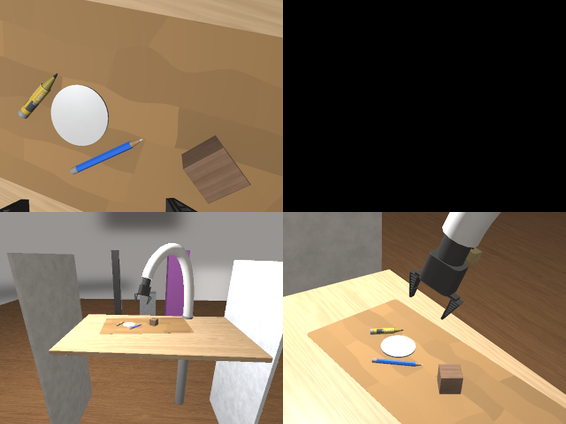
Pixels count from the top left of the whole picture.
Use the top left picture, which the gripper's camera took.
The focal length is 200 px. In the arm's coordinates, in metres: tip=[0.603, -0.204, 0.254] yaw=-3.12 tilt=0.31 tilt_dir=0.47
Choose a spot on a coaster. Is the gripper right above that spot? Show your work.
Coaster: at (79, 115)
Spot straight below the gripper: (140, 135)
Offset right in the image ≈ -0.086 m
Offset up in the image ≈ 0.024 m
Image right, in the arm's axes = (cos(yaw), sin(yaw)) = (cos(-3.12), sin(-3.12)) = (-1.000, -0.022)
Image up, in the arm's axes = (-sin(yaw), cos(yaw)) = (0.022, -1.000)
Move = offset right * image right + offset up * image up = -0.086 * (-1.000, -0.022) + 0.024 * (0.022, -1.000) = (0.087, -0.022) m
Target = tip + move = (0.603, -0.204) + (0.087, -0.022) = (0.690, -0.226) m
Distance to move = sqrt(0.087^2 + (-0.022)^2) = 0.090 m
Lined up (within 0.02 m)? 0.090 >= 0.02, so no
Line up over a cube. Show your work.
Cube: at (212, 170)
Spot straight below the gripper: (140, 135)
Offset right in the image ≈ 0.085 m
Offset up in the image ≈ -0.019 m
Image right, in the arm's axes = (cos(yaw), sin(yaw)) = (cos(-3.12), sin(-3.12)) = (-1.000, -0.022)
Image up, in the arm's axes = (-sin(yaw), cos(yaw)) = (0.022, -1.000)
Move = offset right * image right + offset up * image up = 0.085 * (-1.000, -0.022) + (-0.019) * (0.022, -1.000) = (-0.085, 0.017) m
Target = tip + move = (0.603, -0.204) + (-0.085, 0.017) = (0.518, -0.187) m
Distance to move = sqrt((-0.085)^2 + 0.017^2) = 0.087 m
Lined up to begin with (within 0.02 m)? 0.087 >= 0.02, so no
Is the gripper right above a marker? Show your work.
Marker: at (36, 97)
Spot straight below the gripper: (140, 135)
Offset right in the image ≈ -0.146 m
Offset up in the image ≈ 0.048 m
Image right, in the arm's axes = (cos(yaw), sin(yaw)) = (cos(-3.12), sin(-3.12)) = (-1.000, -0.022)
Image up, in the arm's axes = (-sin(yaw), cos(yaw)) = (0.022, -1.000)
Move = offset right * image right + offset up * image up = -0.146 * (-1.000, -0.022) + 0.048 * (0.022, -1.000) = (0.147, -0.045) m
Target = tip + move = (0.603, -0.204) + (0.147, -0.045) = (0.750, -0.249) m
Distance to move = sqrt(0.147^2 + (-0.045)^2) = 0.154 m
Lined up (within 0.02 m)? 0.154 >= 0.02, so no
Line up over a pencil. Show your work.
Pencil: at (105, 156)
Spot straight below the gripper: (140, 135)
Offset right in the image ≈ -0.048 m
Offset up in the image ≈ -0.032 m
Image right, in the arm's axes = (cos(yaw), sin(yaw)) = (cos(-3.12), sin(-3.12)) = (-1.000, -0.022)
Image up, in the arm's axes = (-sin(yaw), cos(yaw)) = (0.022, -1.000)
Move = offset right * image right + offset up * image up = -0.048 * (-1.000, -0.022) + (-0.032) * (0.022, -1.000) = (0.047, 0.033) m
Target = tip + move = (0.603, -0.204) + (0.047, 0.033) = (0.650, -0.171) m
Distance to move = sqrt(0.047^2 + 0.033^2) = 0.057 m
Lined up to begin with (within 0.02 m)? 0.057 >= 0.02, so no
